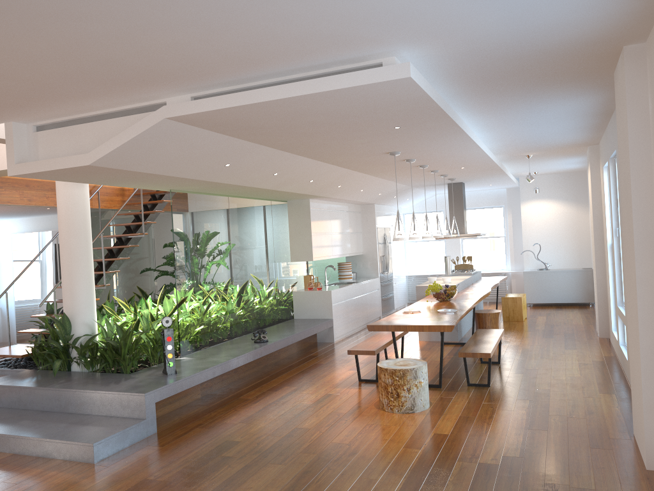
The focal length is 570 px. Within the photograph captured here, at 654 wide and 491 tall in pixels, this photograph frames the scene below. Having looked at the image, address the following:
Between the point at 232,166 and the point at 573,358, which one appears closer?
the point at 232,166

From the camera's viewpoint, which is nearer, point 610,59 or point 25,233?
point 610,59

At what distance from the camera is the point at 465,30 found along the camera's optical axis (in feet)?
10.4

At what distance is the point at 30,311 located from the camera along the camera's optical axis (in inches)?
413

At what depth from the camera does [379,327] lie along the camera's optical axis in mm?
5721

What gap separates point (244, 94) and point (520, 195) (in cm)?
946

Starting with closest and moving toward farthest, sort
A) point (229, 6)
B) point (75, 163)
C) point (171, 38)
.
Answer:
point (229, 6) → point (171, 38) → point (75, 163)

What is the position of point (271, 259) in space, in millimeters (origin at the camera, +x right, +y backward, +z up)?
(-839, -8503, -206)

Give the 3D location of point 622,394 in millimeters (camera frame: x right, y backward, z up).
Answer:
(2750, -5272, -1382)

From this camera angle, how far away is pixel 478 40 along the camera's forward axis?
3342mm

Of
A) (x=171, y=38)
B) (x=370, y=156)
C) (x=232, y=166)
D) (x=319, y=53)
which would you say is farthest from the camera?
(x=370, y=156)

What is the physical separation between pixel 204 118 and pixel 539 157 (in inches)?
253

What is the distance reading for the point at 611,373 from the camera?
605 centimetres

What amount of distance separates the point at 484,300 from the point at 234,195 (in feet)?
24.4

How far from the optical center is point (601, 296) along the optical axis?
26.1 feet

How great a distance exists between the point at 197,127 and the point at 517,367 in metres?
4.49

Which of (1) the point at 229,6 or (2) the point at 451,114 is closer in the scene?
(1) the point at 229,6

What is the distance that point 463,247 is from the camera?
13.2 meters

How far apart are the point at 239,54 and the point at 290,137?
1.76 m

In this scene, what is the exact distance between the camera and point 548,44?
3486 millimetres

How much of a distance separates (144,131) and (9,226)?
8.18 meters

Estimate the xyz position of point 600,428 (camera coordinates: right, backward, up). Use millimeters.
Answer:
(2130, -4408, -1424)

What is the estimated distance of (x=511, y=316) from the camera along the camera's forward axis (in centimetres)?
986
